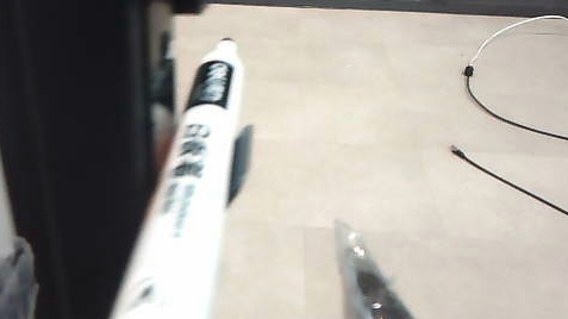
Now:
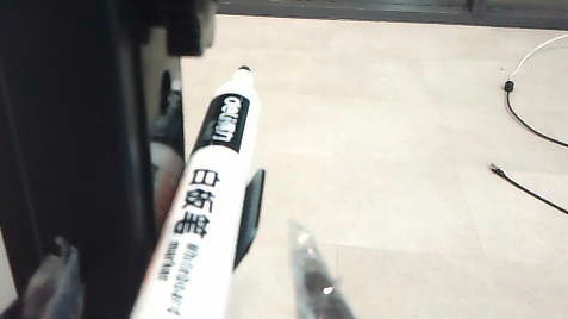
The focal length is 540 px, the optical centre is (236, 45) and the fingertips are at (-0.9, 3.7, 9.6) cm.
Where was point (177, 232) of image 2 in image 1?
[176, 175]
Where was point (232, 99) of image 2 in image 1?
[219, 65]
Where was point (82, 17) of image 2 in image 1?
out of view
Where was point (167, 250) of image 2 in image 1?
[167, 191]
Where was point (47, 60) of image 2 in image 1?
[63, 17]
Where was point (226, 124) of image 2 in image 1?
[215, 86]
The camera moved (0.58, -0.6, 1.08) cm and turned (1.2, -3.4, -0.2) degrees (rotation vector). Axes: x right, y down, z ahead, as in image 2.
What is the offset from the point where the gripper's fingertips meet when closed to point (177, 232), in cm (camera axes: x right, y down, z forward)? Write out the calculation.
Same point in image 1: (176, 175)
Lens distortion: small
Without the rotation = (176, 175) rotated by (-1.2, 3.4, 0.2) degrees = (208, 186)
Parallax in y = 186 - 232 = -46 px
Pixels from centre = 186 - 45 = 141 px
Depth = (focal length * move down - pixels from centre * move ahead) / parallax = (540 * (-0.6) - 141 * 1.08) / (-46) = (-324 - 152.28) / (-46) = -476.28 / (-46) = 10.4 cm
Right of the camera = (x - centre x) * depth / focal length = (177 - 236) * 10.4 / 540 = -1.1 cm
Down from the camera = (y - centre y) * depth / focal length = (232 - 45) * 10.4 / 540 = 3.6 cm
From the fingertips = (right, down, depth) - fingertips = (-1.1, 3.6, 10.4) - (-0.9, 3.7, 9.6) = (-0.2, -0.1, 0.8) cm
Between the fingers? maybe
